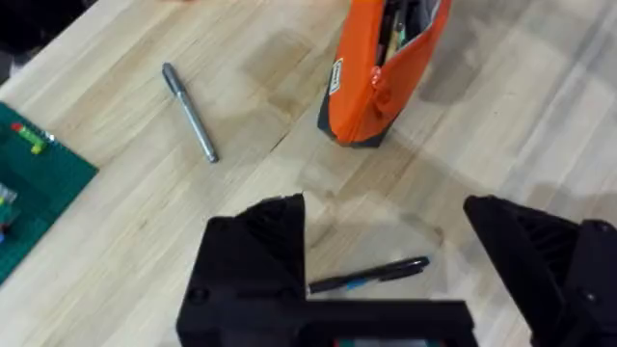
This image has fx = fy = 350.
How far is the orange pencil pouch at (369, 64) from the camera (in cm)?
37.8
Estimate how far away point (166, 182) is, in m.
0.398
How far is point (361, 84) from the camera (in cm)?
33.5
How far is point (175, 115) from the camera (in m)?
0.419
